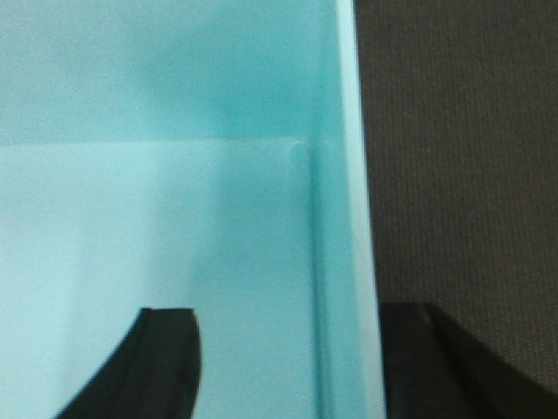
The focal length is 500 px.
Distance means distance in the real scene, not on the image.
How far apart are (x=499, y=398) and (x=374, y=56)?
0.641 ft

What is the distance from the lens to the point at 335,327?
16.6 centimetres

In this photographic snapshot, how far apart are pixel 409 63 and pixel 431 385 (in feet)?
0.616

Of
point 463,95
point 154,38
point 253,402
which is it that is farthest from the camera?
point 463,95

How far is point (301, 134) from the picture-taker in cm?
21.6

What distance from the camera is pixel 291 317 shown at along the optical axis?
202mm

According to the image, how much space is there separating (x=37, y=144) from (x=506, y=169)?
0.206m

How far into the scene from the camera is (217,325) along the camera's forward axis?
0.667 feet

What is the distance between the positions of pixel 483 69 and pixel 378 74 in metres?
0.048

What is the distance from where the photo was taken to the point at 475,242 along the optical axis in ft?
0.693

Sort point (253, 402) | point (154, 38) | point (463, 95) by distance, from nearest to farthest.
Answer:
point (154, 38)
point (253, 402)
point (463, 95)

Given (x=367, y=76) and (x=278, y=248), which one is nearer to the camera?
(x=278, y=248)

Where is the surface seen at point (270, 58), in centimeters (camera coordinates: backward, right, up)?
(-18.0, -0.3, 5.4)

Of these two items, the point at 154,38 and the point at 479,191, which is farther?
the point at 479,191

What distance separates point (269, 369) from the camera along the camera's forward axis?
0.199 m

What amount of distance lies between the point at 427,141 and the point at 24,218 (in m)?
0.178

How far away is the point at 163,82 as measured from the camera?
0.637 feet

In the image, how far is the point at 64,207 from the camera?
21.6 cm

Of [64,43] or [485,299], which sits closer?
[64,43]

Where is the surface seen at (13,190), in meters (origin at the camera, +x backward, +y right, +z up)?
(-0.219, -0.115, 0.008)

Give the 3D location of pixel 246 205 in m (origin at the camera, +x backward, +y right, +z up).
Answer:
(-0.212, -0.014, 0.002)

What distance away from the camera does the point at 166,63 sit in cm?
18.5

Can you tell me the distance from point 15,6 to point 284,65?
90 mm
